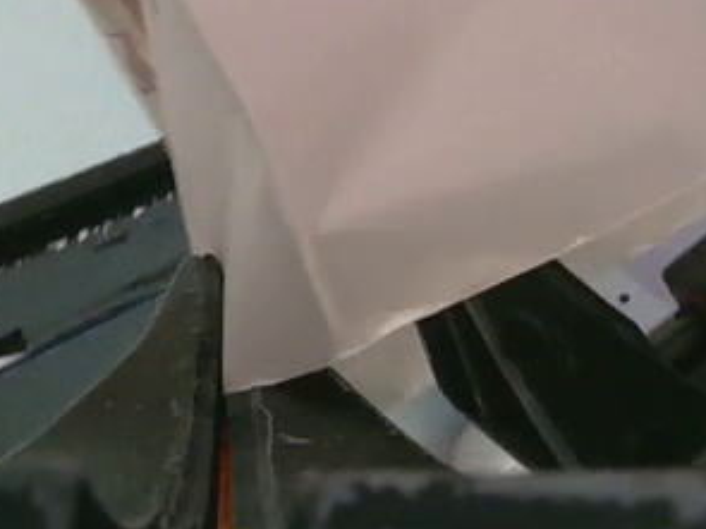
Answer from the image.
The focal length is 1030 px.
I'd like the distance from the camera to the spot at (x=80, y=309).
Roughly 52.0 cm
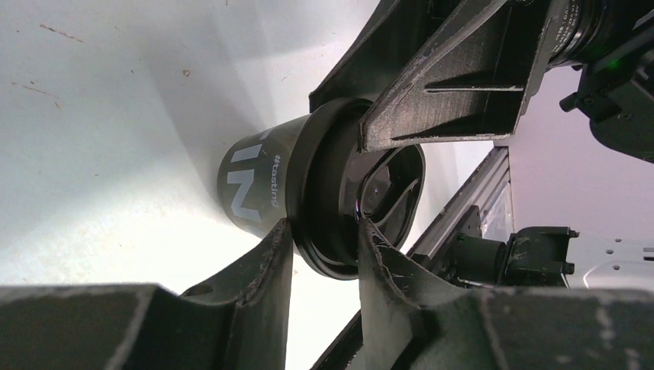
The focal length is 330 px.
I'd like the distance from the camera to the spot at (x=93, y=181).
Roughly 16.2 cm
